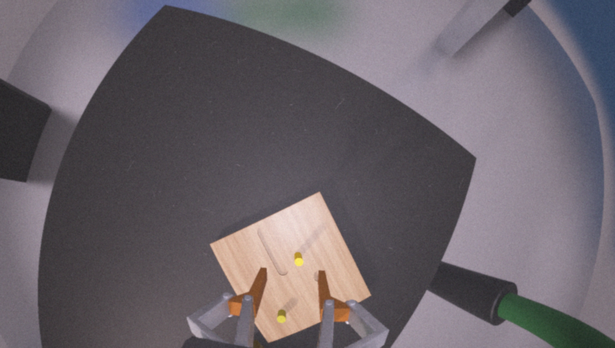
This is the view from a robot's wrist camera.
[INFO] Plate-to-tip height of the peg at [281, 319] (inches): 0.7
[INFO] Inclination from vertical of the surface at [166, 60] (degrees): 90
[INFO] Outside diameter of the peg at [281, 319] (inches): 0.4
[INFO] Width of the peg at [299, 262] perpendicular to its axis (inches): 0.3
